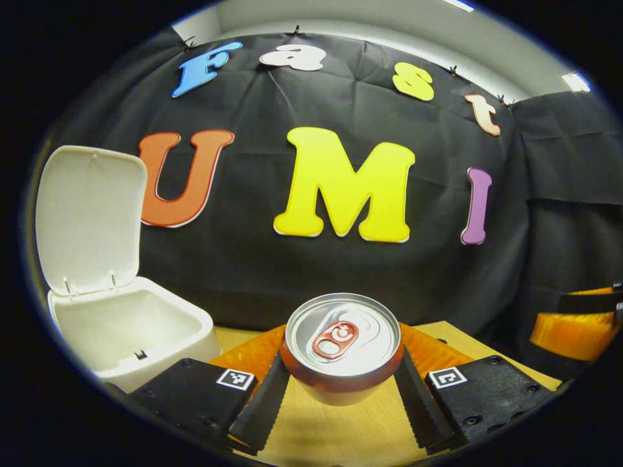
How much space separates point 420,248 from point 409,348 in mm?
516

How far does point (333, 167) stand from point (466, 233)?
1.602 ft

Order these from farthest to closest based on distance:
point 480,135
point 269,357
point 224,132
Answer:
point 480,135 → point 224,132 → point 269,357

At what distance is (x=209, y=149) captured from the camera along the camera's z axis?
44.8 cm

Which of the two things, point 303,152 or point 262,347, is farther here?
point 303,152

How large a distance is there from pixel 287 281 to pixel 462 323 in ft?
2.20

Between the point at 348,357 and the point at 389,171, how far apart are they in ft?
1.74

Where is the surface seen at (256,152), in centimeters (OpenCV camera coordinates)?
(-14.6, -22.7, 47.2)

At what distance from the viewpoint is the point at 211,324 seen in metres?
0.17

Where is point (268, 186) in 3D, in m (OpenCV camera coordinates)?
(-0.104, -0.126, 0.476)

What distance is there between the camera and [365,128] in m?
0.50

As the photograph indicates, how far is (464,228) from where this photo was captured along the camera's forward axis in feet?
1.79

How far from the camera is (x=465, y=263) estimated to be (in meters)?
0.57

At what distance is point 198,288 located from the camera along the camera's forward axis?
0.45 m

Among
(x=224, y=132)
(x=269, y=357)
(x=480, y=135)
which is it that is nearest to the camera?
(x=269, y=357)

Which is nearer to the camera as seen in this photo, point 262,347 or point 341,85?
point 262,347

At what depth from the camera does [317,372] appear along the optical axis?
0.08 metres

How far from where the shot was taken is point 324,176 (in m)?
0.49

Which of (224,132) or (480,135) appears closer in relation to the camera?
(224,132)

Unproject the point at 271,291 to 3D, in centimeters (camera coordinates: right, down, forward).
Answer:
(-10.2, 15.9, 48.5)

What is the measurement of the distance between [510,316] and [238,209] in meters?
1.08

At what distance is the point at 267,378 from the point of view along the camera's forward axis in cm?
7.3

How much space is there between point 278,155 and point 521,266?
995 mm
